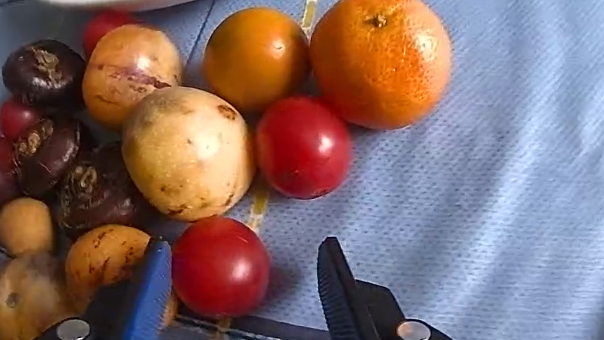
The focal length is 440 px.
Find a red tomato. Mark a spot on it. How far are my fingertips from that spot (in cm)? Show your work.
Where the fingertips would meet: at (250, 259), depth ≈ 12.9 cm
Red tomato: at (219, 266), depth ≈ 12.0 cm
Ahead = object depth - fingertip depth = 12.0 - 12.9 = -0.9 cm
Right of the fingertips ≈ -0.9 cm
Down from the fingertips ≈ 0.0 cm
Straight-line distance = √(ahead² + right² + down²) = √((-0.9)² + (-0.9)² + 0.0²) = 1.3 cm
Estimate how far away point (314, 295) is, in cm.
13.0
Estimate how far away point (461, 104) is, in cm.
14.2
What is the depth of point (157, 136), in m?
0.13
